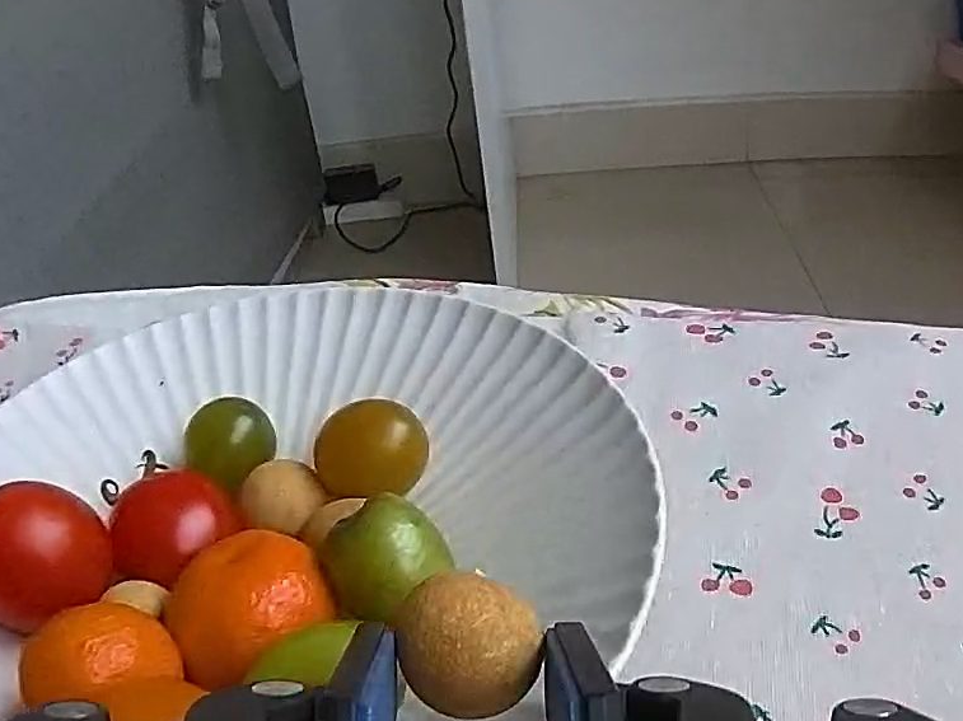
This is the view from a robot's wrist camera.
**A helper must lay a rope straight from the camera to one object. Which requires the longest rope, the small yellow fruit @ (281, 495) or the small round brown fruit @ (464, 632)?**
the small yellow fruit

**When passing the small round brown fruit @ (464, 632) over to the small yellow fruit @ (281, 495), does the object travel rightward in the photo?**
no

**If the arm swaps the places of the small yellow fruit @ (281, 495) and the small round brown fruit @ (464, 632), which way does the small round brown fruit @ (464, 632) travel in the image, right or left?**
left

